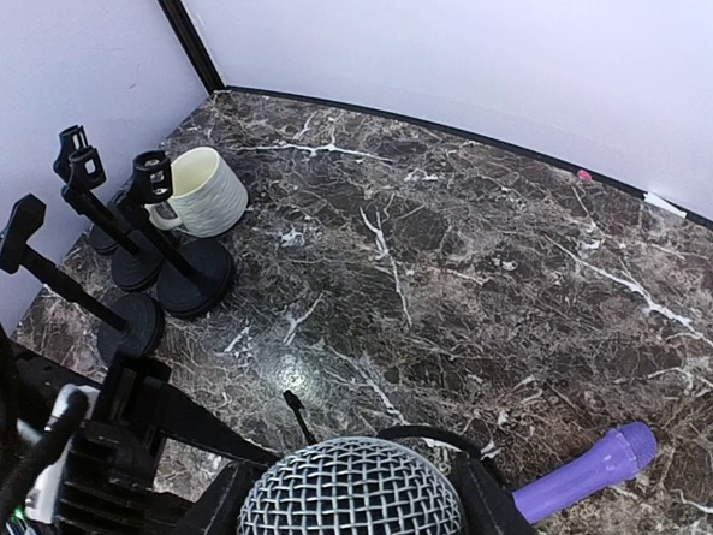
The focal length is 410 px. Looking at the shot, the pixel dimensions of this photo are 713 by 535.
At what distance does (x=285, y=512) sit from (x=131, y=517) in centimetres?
5.1

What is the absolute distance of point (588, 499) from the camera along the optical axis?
28.9 cm

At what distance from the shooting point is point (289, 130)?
62.8 centimetres

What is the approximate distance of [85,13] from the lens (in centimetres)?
50.7

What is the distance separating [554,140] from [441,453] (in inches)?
16.26

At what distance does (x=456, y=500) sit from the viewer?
7.8 cm

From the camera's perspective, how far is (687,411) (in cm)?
30.0

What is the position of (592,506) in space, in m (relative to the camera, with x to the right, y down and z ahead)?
(0.212, 0.213, 0.285)

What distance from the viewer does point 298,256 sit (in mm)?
492

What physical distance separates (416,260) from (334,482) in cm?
38.8

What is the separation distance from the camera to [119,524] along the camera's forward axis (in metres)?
0.081

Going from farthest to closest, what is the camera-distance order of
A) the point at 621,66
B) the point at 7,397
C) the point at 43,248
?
1. the point at 43,248
2. the point at 621,66
3. the point at 7,397

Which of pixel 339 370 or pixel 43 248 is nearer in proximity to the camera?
pixel 339 370

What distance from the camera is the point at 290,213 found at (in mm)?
533

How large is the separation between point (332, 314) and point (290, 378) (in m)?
0.082

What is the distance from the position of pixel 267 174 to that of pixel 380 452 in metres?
0.545

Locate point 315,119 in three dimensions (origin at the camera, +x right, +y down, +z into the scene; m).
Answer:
(-0.065, -0.237, 0.629)

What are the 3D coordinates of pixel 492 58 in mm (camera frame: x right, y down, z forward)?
(168, -258, 446)

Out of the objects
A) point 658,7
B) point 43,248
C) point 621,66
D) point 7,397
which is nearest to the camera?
point 7,397

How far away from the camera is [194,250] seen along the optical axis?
0.514 meters

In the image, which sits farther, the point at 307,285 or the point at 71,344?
the point at 71,344

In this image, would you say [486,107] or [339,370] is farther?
[486,107]

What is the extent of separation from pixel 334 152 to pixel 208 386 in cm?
36.0
